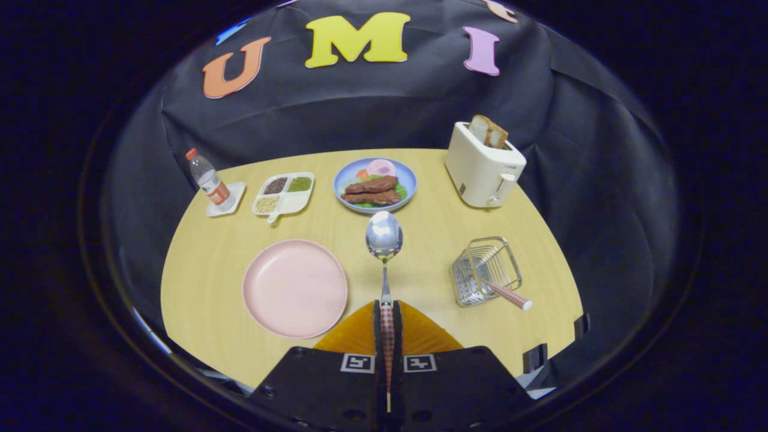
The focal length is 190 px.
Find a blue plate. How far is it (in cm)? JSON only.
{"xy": [406, 177], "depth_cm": 49.5}
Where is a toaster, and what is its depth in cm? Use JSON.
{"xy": [483, 167], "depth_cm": 35.5}
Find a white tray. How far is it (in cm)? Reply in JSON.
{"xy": [294, 200], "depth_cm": 42.4}
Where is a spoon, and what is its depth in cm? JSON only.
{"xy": [385, 231], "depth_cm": 17.5}
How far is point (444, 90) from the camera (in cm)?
53.3
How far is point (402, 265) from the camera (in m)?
0.35
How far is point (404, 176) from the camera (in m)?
0.50
